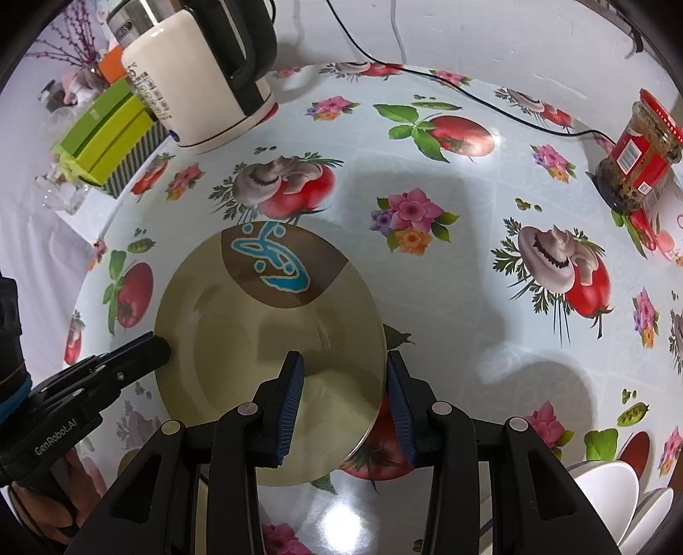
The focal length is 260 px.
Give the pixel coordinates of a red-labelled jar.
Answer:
[636,157]

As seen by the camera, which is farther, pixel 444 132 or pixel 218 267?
pixel 444 132

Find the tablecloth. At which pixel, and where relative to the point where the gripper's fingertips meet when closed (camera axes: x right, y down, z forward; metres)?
(469, 239), offset (0.086, -0.071, 0.031)

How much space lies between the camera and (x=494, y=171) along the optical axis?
6.97 inches

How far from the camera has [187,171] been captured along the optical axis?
0.244 meters

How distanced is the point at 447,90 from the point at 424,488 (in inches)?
14.83

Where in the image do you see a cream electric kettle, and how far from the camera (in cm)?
[200, 85], 17.4 cm

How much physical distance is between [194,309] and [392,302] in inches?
4.85

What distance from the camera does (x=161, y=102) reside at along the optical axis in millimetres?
174

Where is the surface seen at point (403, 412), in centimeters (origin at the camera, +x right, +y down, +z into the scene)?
(2.1, 4.2, 8.2)

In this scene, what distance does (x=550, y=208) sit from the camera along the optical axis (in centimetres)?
15.8

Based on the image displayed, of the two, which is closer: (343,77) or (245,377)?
(245,377)

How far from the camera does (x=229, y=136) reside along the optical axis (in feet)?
0.793

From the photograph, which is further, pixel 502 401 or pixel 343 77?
pixel 343 77

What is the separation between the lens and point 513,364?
0.129m

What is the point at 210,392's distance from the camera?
13.9cm

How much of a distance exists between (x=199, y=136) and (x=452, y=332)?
313 millimetres

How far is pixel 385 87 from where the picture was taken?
0.241 meters

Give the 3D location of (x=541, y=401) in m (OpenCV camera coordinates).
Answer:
(0.125, 0.069, 0.117)

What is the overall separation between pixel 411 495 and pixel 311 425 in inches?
3.01
